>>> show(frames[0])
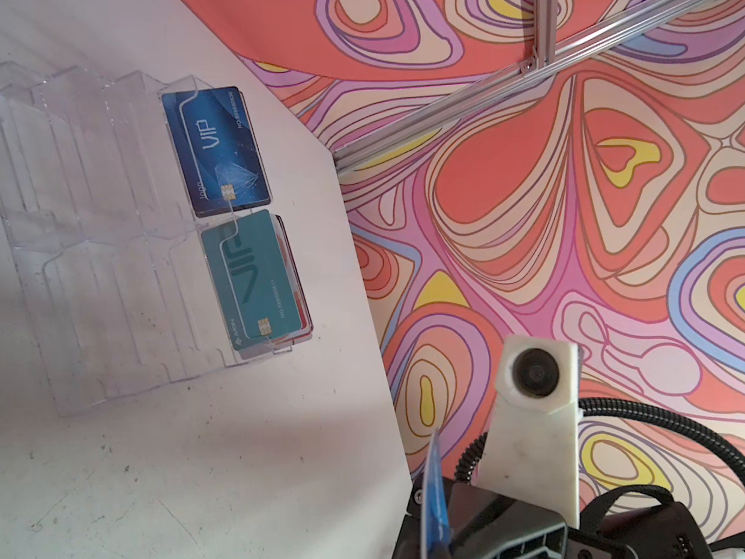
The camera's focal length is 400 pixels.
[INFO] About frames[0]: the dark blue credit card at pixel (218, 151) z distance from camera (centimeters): 30.5
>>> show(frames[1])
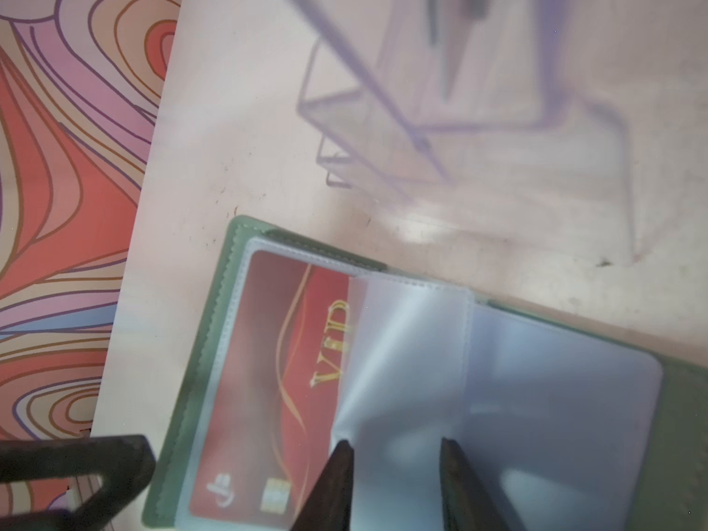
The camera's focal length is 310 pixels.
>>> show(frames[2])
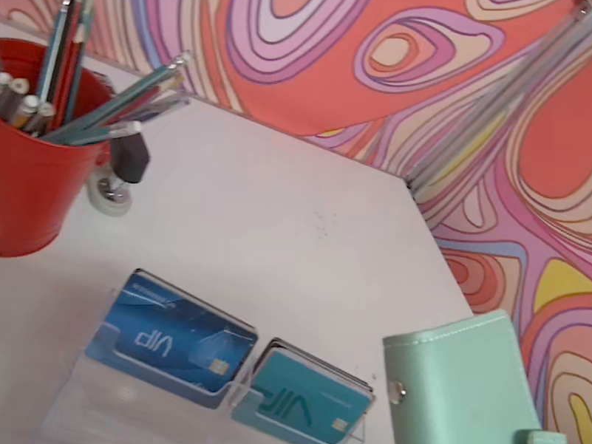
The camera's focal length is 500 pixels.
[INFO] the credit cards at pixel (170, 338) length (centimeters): 8.8
